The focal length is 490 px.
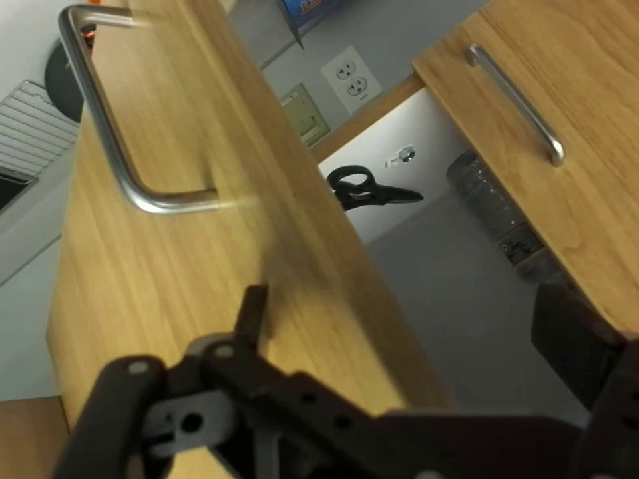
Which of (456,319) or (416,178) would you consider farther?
(456,319)

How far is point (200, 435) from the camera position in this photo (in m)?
0.12

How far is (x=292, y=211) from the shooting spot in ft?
0.45

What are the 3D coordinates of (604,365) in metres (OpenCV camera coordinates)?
(0.072, 0.032, 0.126)

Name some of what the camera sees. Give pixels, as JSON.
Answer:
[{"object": "clear bottle", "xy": [495, 210]}]

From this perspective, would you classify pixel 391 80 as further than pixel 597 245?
Yes

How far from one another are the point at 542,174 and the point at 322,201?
261mm

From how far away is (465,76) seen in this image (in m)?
0.38

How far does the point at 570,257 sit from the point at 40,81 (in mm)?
862

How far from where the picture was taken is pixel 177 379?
11.2 cm

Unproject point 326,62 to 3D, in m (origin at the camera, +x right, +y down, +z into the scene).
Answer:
(0.012, -0.313, 0.862)

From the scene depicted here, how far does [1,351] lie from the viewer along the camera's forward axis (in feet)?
3.45

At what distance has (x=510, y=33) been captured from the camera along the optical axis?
377 mm

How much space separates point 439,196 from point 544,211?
31.4cm

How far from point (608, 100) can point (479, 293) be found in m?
0.34

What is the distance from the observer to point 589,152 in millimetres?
341

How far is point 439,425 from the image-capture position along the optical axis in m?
0.09

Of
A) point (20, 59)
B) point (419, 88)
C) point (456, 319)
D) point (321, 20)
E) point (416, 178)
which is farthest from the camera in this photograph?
point (321, 20)
